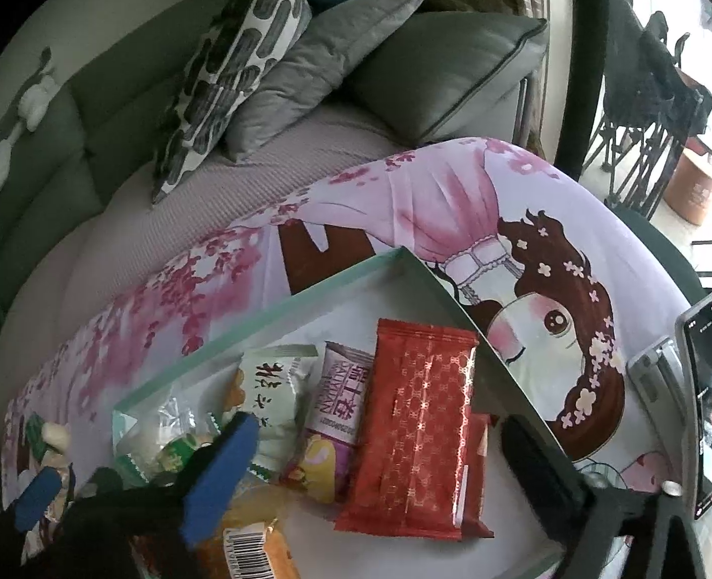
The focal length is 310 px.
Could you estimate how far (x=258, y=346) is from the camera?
228 millimetres

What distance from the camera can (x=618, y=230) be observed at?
226 millimetres

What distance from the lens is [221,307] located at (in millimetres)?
267

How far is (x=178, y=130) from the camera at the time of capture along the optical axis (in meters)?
0.372

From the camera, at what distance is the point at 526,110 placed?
395 millimetres

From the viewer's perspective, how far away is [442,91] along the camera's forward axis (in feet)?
1.115

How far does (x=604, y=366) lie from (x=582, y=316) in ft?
0.137

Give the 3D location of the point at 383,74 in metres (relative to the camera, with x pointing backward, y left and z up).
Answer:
(-0.383, -0.034, 0.324)

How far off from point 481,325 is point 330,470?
0.139 m

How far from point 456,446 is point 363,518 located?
5.8 centimetres

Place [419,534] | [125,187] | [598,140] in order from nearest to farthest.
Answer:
[419,534] < [125,187] < [598,140]

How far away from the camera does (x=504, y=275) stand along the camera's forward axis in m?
0.224

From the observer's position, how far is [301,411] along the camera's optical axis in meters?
0.182

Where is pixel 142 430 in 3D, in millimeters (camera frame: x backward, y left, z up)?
(-156, 147, -88)

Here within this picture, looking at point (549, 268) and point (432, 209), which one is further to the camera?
point (432, 209)

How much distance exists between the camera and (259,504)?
0.139 meters

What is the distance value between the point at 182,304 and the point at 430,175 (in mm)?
293

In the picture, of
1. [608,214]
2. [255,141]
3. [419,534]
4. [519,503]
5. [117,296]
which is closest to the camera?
[419,534]

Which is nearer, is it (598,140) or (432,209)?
(432,209)

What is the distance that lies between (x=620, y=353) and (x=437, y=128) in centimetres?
33.7

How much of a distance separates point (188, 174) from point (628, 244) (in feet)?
1.947

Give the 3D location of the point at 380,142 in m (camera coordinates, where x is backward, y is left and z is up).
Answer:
(-0.402, -0.031, 0.208)

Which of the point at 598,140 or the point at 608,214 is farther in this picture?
the point at 598,140
